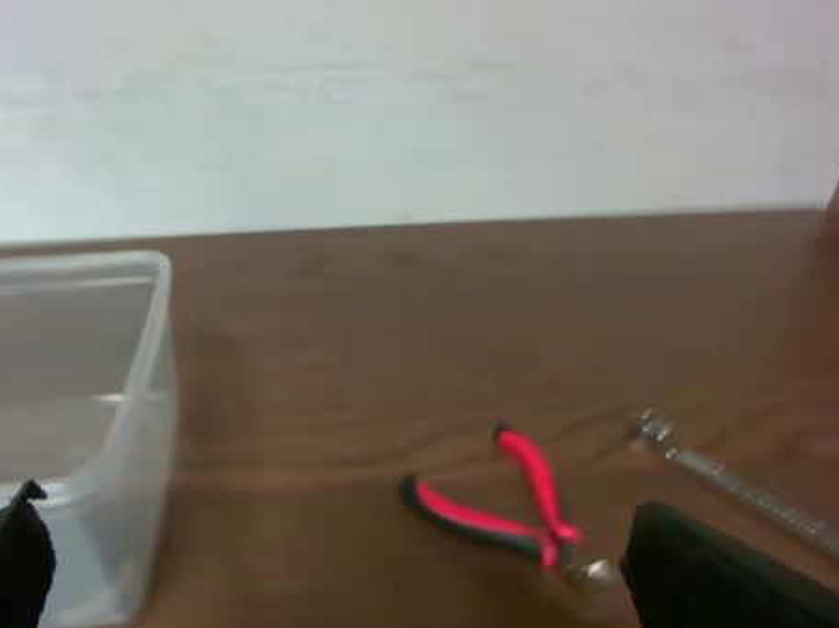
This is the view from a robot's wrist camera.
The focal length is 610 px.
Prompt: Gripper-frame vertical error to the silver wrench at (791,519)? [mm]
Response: 137 mm down

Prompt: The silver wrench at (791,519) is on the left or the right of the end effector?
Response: Right

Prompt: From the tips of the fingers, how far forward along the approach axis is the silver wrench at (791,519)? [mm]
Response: About 161 mm

